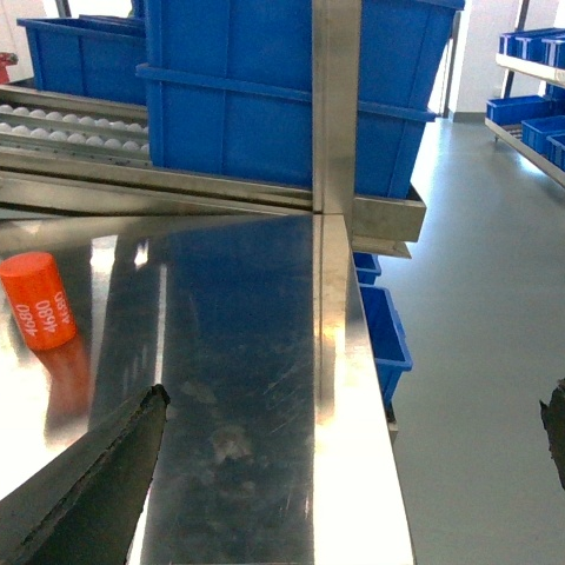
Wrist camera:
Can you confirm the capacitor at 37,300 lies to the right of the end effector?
No
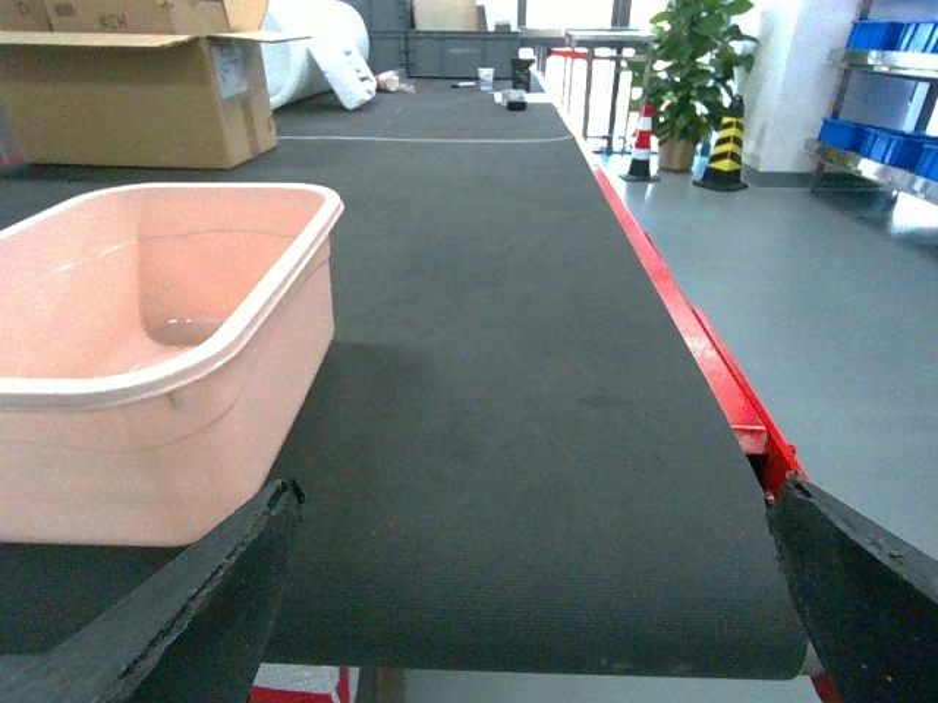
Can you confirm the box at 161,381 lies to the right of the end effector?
No
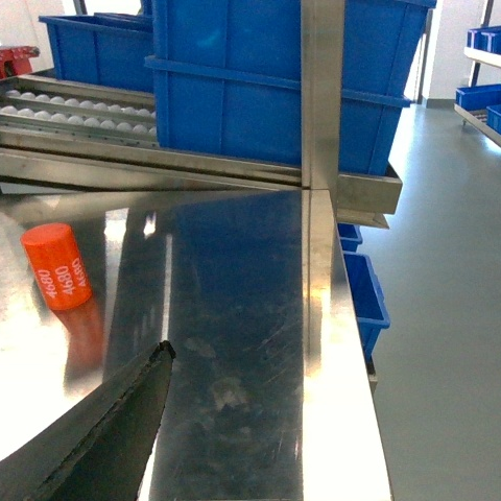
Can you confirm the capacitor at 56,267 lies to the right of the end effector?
No
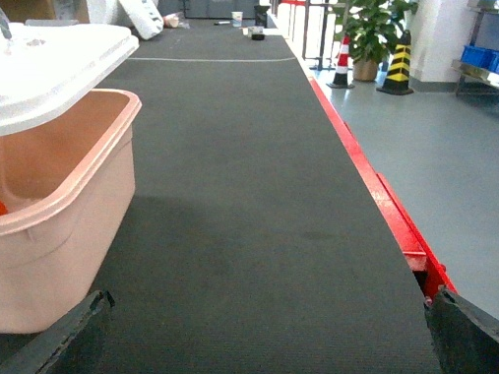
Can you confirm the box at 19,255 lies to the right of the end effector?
No
